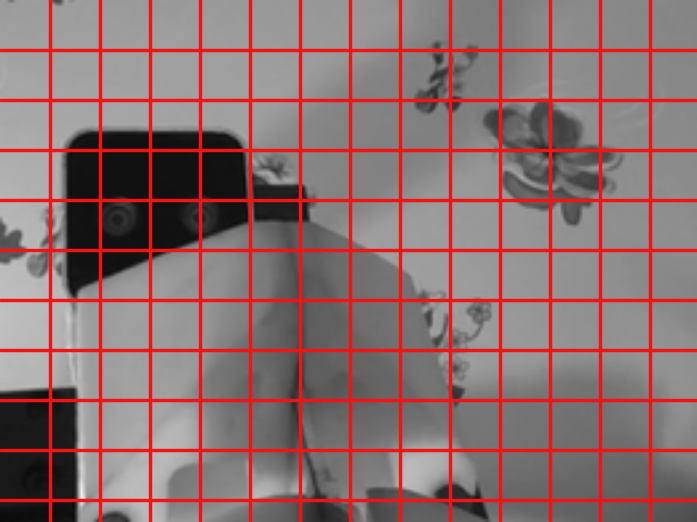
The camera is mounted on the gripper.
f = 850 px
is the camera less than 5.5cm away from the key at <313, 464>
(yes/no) No
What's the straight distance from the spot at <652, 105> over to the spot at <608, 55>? ~5.5cm
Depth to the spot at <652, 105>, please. ~69.8cm
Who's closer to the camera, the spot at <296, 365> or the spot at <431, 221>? The spot at <296, 365>
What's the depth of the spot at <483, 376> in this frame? ~70.9cm
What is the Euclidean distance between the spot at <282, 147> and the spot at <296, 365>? ~62.7cm
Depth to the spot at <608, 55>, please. ~69.8cm
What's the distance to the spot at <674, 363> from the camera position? ~70.2cm
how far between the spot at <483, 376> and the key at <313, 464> ~62.9cm
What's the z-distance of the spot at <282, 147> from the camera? ~71.1cm
